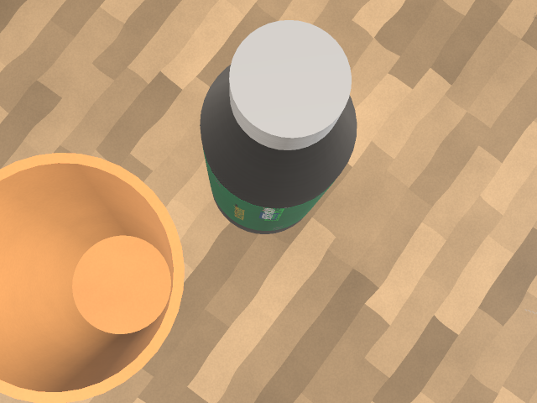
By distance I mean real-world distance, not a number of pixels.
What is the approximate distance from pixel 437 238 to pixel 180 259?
0.152 m

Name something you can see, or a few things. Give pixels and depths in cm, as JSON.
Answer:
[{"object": "bottle", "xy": [278, 126], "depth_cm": 15.7}]

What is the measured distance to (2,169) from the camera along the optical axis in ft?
0.601

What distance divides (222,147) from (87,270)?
0.402ft

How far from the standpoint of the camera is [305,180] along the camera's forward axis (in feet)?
0.619

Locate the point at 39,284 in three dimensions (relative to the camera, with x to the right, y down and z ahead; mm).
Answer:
(-86, 31, 244)

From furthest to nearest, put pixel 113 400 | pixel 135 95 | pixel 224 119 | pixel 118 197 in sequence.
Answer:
pixel 135 95
pixel 113 400
pixel 118 197
pixel 224 119

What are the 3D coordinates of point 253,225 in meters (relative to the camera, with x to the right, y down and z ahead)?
(-0.006, 0.010, 0.262)

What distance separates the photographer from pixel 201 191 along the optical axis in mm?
293

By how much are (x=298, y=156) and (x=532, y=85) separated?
0.181 meters

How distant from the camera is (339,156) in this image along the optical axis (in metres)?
0.192

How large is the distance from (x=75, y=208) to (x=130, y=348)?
0.174 feet

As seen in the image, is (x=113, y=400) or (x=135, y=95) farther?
(x=135, y=95)

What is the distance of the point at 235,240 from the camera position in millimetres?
290

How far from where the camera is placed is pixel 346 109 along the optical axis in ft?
0.620

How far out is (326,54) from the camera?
160 millimetres

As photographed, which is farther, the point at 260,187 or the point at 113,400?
the point at 113,400

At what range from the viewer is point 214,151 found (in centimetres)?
19.3
